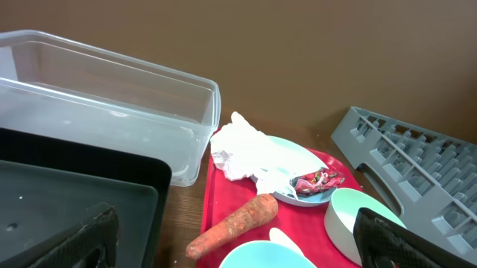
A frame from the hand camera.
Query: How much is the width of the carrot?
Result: ~2.5 centimeters
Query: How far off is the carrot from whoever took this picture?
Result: ~27.4 centimeters
